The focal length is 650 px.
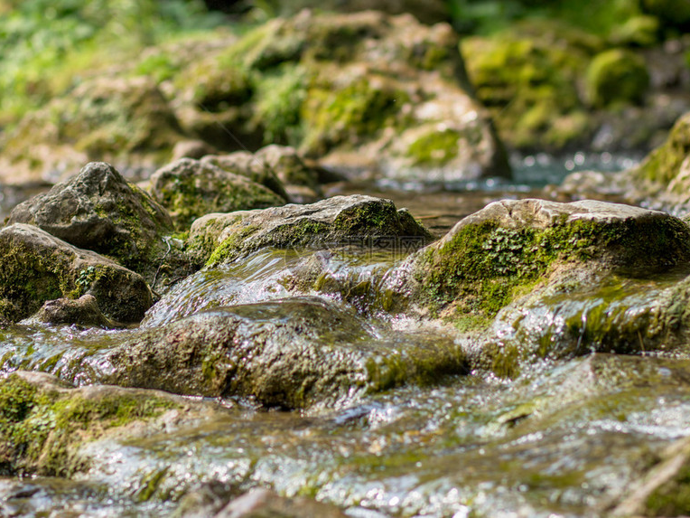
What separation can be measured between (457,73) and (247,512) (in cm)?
1203

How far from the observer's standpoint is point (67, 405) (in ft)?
11.7

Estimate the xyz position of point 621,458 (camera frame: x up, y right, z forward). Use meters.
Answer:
(-0.77, 1.07, 2.51)

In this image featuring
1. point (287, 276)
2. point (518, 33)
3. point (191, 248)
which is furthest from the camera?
point (518, 33)

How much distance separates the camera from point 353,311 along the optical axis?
14.7 ft

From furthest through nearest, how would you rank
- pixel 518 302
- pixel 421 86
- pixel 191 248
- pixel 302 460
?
pixel 421 86, pixel 191 248, pixel 518 302, pixel 302 460

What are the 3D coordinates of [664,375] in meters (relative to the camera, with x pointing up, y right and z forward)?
(-0.58, 1.58, 3.19)

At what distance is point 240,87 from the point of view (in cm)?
1392

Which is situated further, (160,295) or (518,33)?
(518,33)

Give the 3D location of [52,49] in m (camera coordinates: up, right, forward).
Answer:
(6.30, -8.79, 19.72)

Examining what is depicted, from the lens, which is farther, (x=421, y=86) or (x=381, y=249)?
(x=421, y=86)

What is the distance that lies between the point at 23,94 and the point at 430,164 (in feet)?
43.3

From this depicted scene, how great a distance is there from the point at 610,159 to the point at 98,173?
11.3m

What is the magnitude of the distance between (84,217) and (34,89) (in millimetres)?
14809

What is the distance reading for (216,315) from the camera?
4.07m

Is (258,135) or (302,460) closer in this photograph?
(302,460)

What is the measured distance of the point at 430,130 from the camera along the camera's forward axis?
11478mm

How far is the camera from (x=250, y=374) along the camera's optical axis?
12.4 feet

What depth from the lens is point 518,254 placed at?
14.2 ft

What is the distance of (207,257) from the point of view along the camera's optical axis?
5828mm

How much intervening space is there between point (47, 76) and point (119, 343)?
16.8 meters

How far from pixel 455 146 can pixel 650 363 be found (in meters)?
8.02

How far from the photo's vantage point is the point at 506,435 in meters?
2.98
